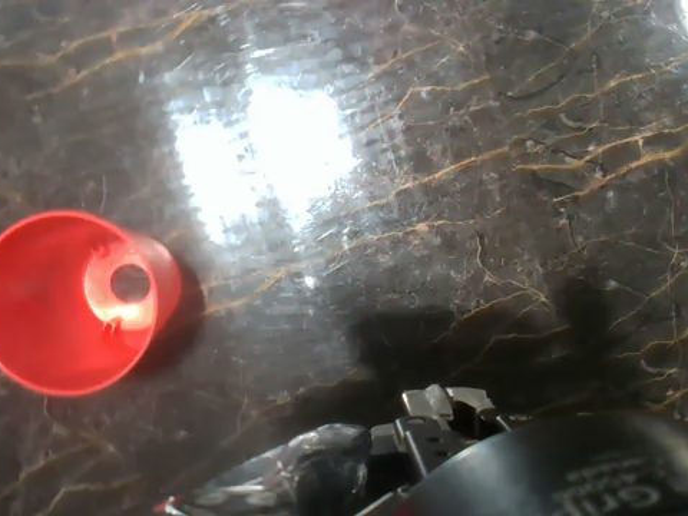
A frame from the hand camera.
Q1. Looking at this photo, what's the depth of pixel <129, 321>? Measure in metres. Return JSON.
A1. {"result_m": 0.359}

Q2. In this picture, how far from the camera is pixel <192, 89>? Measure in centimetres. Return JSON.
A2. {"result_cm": 35.6}

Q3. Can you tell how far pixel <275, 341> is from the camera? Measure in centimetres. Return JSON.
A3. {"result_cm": 36.4}

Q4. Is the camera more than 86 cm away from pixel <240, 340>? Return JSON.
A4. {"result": false}

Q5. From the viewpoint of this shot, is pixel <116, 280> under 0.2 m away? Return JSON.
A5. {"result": false}

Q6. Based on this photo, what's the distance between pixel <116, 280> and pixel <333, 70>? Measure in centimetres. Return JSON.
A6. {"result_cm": 16.6}

